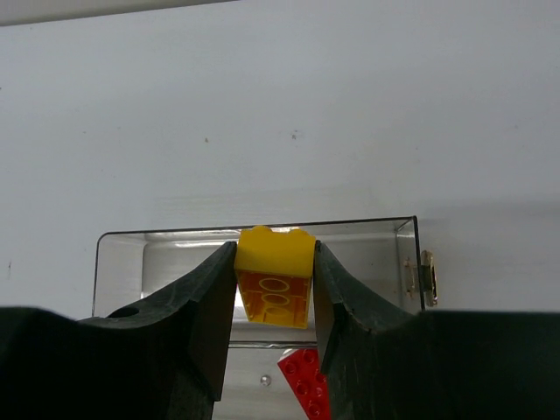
What's the depth of point (263, 231) in this frame? A rough figure will do. Tell me briefly. -> Approximately 14 cm.
Find the distance between the red lego at (305, 385) and the camera. A rough figure will do. Answer in a sentence. -> The depth is 25 cm.
Compute the depth of the yellow lego at (273, 271) in camera coordinates. A rough figure will do. Answer in a sentence. -> The yellow lego at (273, 271) sits about 13 cm away.
For this image, determine the depth of point (262, 112). A rough figure will do. Answer in a sentence. -> The depth is 32 cm.
How far do you reckon point (262, 112) is from the red lego at (305, 385)? A rough figure will do. Answer in a sentence. -> They're about 23 cm apart.
